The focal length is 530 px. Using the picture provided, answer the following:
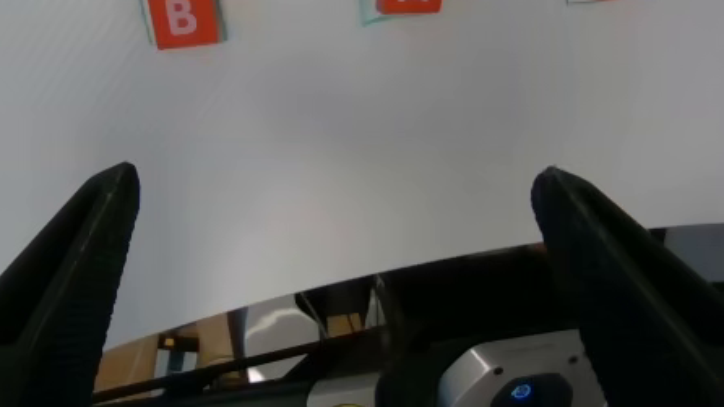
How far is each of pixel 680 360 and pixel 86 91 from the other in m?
0.271

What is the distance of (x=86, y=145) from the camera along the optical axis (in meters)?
0.272

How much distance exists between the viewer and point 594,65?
1.059 ft

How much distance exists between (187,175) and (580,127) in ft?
0.791

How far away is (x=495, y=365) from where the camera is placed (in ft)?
1.388

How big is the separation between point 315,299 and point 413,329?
8.2cm

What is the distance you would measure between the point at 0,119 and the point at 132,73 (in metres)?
0.075

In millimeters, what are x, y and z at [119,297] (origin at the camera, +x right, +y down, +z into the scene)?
(-159, 62, 326)

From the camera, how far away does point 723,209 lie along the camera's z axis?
40.7cm

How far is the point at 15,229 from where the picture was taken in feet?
0.938

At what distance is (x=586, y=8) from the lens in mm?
303

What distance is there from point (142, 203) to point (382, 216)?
150mm

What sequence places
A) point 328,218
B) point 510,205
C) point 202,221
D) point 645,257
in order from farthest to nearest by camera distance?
point 510,205, point 328,218, point 202,221, point 645,257

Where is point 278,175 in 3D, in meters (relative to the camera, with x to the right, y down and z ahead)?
(-0.050, -0.016, 0.309)

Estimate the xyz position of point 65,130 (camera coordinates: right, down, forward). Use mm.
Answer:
(-160, -40, 265)

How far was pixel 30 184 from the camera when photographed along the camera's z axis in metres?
0.275

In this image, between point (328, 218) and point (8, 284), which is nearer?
point (8, 284)

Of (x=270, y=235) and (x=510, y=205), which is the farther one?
(x=510, y=205)

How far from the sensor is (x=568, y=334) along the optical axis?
1.397 ft

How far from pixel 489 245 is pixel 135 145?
241 mm

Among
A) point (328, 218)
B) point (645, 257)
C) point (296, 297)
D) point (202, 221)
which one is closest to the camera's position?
point (645, 257)

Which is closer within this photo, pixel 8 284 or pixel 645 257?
pixel 8 284

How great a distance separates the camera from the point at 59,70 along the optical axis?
250 mm
